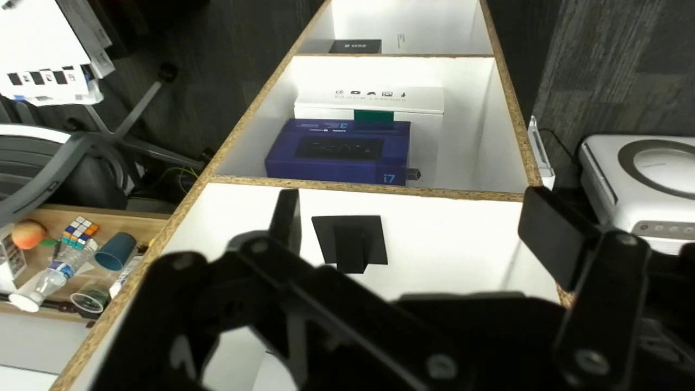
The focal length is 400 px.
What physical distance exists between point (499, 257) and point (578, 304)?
0.943 feet

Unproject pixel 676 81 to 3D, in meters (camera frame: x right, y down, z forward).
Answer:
(0.995, -0.348, 1.211)

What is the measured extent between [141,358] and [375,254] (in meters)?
0.320

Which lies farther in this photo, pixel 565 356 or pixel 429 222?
pixel 429 222

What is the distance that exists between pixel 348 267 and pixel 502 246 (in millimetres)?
141

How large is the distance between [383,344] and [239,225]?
0.353m

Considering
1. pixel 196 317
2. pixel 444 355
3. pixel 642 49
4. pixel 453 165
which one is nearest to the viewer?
pixel 444 355

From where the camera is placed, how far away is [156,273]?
10.0 cm

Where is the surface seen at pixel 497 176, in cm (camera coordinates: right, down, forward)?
(16.8, -2.3, 45.2)

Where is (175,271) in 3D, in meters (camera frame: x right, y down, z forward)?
(-0.044, 0.019, 0.100)

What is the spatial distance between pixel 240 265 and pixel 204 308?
0.047ft

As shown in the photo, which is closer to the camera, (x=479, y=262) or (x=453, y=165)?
(x=479, y=262)

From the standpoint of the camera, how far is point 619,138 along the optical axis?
1.336 meters

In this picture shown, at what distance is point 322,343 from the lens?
91mm

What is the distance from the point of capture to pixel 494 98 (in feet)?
1.642

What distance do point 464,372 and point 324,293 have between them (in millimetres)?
33

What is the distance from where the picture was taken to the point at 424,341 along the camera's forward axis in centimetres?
7.3

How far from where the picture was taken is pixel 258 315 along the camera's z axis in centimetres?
10.8

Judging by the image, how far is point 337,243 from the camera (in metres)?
0.378

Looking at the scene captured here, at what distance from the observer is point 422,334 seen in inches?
2.94

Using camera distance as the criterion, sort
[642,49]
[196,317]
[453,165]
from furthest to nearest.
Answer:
1. [642,49]
2. [453,165]
3. [196,317]

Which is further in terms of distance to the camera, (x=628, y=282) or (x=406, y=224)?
(x=406, y=224)

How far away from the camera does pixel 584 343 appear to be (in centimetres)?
7.3
